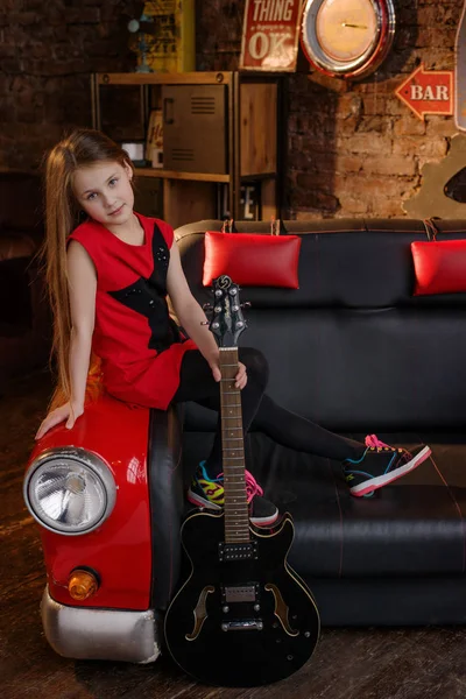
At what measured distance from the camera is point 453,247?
246 cm

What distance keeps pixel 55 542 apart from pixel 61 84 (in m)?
3.53

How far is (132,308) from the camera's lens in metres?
2.12

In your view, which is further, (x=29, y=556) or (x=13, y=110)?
(x=13, y=110)

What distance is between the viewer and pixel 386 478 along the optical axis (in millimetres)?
2154

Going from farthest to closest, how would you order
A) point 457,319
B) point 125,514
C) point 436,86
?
point 436,86, point 457,319, point 125,514

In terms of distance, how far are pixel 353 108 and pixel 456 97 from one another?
49cm

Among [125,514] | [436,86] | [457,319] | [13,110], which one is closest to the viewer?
[125,514]

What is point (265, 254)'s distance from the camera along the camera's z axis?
247 cm

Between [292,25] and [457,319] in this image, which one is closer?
[457,319]

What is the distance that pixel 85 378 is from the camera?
2.00 meters

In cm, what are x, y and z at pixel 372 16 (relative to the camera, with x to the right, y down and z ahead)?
(58, -138, 369)

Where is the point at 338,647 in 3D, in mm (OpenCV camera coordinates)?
(248, 701, 2094)

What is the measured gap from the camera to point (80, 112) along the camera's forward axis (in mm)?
4906

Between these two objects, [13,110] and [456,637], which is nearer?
[456,637]

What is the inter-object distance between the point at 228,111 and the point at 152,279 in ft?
6.57

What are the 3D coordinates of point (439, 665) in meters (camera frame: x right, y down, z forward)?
(0.47, 0.72, 2.03)

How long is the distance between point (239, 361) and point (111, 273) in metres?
0.36

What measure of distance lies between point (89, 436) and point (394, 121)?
2543mm

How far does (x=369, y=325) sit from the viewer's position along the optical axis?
2.56 meters

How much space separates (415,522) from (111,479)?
691mm

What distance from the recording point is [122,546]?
1870 mm

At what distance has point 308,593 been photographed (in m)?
1.92
